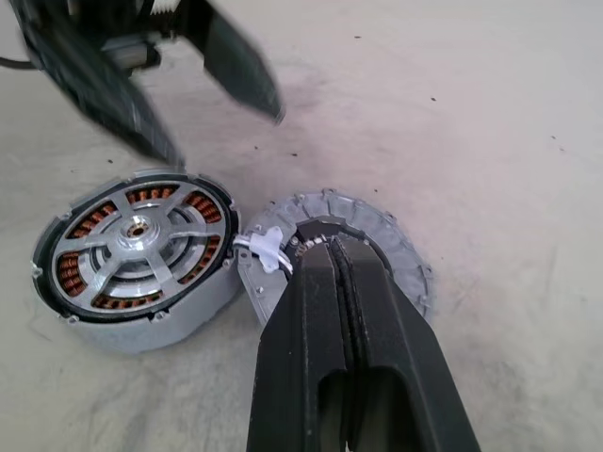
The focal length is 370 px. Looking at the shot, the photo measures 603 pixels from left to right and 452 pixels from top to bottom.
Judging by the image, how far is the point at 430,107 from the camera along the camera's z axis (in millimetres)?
273

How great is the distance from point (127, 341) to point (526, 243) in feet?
0.635

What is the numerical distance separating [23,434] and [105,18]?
16.7cm

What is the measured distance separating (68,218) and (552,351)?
21.9 cm

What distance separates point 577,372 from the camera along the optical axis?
148 millimetres

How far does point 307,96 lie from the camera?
287 millimetres

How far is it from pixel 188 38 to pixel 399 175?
14.0 centimetres

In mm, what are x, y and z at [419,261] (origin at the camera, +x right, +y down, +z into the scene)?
(49, 14, 147)

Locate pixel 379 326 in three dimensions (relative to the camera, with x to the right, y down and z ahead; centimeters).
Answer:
(1.4, 1.7, 6.3)

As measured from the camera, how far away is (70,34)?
5.24 inches

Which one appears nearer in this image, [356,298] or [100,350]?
[356,298]

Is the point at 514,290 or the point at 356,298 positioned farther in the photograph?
the point at 514,290

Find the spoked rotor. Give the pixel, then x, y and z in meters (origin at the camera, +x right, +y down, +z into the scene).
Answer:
(137, 240), at (-0.068, 0.006, 0.157)

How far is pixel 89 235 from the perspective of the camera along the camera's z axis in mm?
162

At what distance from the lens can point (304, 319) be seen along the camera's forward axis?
64mm

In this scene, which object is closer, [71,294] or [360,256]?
[360,256]

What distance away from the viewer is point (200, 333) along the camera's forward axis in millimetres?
165

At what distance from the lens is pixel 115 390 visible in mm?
152

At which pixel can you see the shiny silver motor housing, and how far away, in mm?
(180, 315), 147 mm
